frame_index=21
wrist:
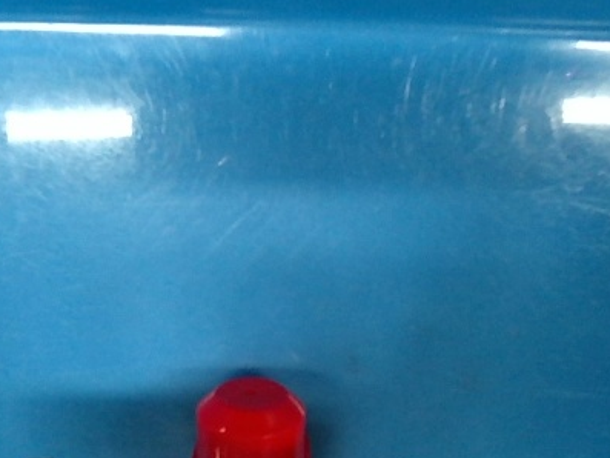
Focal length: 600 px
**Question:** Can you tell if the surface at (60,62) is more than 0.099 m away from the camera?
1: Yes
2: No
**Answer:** 1

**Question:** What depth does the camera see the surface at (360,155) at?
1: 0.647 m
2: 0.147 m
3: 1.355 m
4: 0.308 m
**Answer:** 2

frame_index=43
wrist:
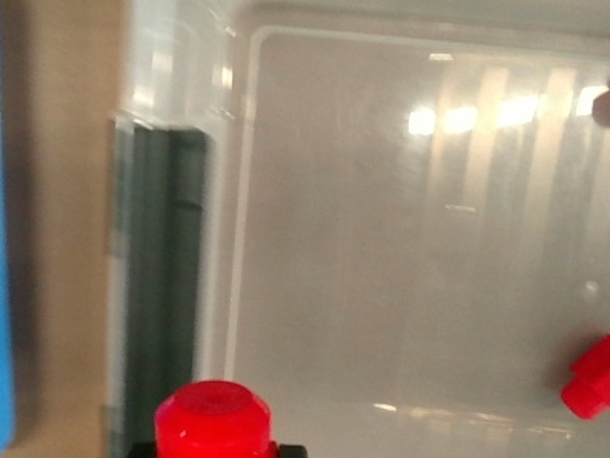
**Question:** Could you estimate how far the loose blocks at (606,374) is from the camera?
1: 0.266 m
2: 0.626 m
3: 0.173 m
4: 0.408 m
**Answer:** 4

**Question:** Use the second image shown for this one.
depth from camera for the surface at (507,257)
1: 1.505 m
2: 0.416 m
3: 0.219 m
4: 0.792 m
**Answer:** 2

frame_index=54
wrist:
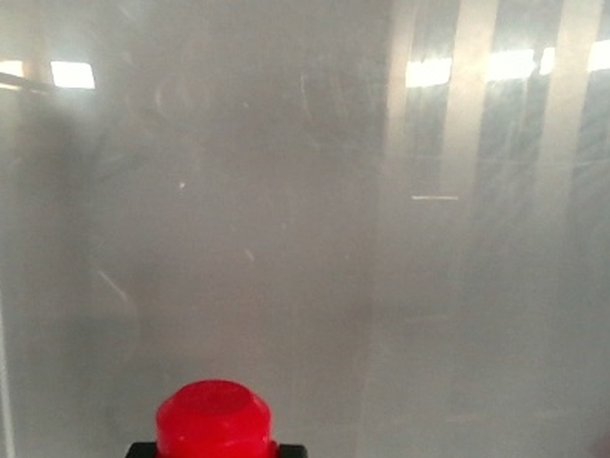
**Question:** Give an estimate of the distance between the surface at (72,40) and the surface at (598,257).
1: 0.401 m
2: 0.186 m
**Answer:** 2

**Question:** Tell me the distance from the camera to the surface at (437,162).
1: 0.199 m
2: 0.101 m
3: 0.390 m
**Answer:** 1

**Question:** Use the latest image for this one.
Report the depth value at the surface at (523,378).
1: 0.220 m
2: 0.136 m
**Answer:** 1

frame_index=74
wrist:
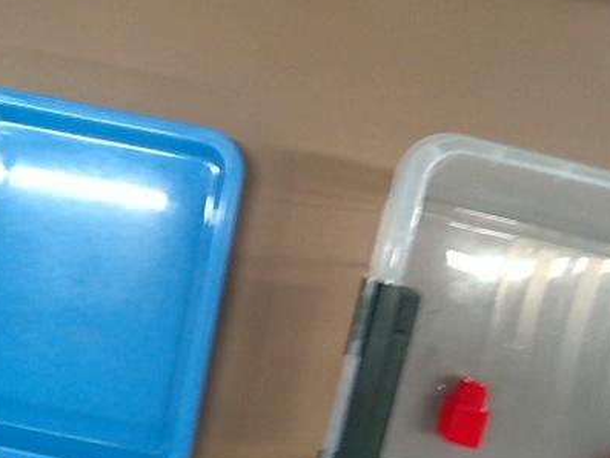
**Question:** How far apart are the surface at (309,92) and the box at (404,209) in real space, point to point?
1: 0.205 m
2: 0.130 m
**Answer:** 1

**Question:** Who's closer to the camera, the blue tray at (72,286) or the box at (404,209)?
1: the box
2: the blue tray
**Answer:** 1

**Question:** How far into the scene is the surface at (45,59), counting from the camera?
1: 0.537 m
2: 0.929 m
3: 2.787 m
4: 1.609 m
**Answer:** 1

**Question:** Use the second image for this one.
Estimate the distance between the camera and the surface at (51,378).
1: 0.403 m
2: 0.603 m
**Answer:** 1

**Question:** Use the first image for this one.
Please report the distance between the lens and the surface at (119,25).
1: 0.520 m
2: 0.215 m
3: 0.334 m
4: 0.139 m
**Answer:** 4

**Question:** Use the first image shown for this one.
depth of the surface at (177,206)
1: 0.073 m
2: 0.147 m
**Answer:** 2

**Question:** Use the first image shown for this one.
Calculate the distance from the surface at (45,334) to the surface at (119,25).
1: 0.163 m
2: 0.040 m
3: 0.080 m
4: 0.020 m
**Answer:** 3

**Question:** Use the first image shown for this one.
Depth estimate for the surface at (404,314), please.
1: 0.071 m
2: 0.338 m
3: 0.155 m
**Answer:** 3

